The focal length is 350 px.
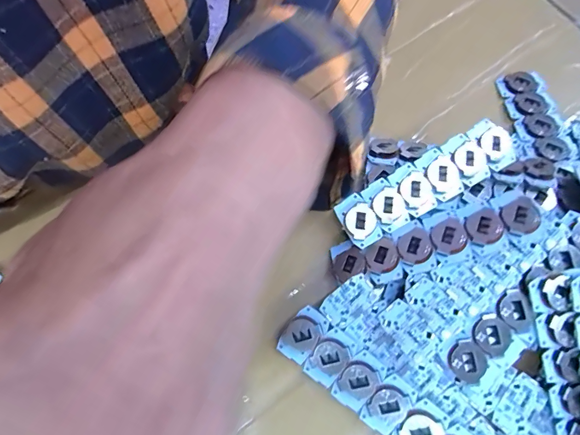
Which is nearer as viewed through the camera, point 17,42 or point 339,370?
point 17,42

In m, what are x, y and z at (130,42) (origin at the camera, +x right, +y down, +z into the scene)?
(-0.073, -0.080, 0.161)

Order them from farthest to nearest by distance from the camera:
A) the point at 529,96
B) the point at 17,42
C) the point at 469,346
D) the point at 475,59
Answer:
the point at 475,59 → the point at 529,96 → the point at 469,346 → the point at 17,42

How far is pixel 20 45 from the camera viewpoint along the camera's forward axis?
0.448 ft

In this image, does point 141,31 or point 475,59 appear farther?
point 475,59

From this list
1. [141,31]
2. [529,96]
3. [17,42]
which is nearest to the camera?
[17,42]

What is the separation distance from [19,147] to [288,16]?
0.134 metres

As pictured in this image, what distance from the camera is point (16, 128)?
155 mm

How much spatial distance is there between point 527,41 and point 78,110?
0.305 m

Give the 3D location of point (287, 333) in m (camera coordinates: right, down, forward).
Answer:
(-0.001, 0.062, 0.188)

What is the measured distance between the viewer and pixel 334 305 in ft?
0.621

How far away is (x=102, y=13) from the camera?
0.152 metres

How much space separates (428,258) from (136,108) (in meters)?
0.175

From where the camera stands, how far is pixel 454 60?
280mm

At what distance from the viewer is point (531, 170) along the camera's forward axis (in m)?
0.206

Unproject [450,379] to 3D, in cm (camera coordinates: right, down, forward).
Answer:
(8.2, 8.3, 18.0)

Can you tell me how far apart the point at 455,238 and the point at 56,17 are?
0.208 metres

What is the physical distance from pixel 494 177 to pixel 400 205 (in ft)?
0.200

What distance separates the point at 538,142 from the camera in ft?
0.739

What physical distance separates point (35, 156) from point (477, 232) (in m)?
0.224

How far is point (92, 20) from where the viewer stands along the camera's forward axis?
0.152 meters

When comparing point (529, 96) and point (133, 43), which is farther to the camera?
point (529, 96)

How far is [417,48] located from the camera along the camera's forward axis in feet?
0.960
